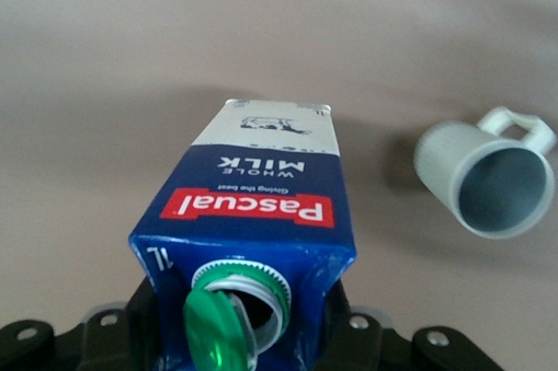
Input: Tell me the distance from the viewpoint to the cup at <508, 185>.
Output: 15.2 inches.
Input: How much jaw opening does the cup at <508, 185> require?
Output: 4.3 inches.
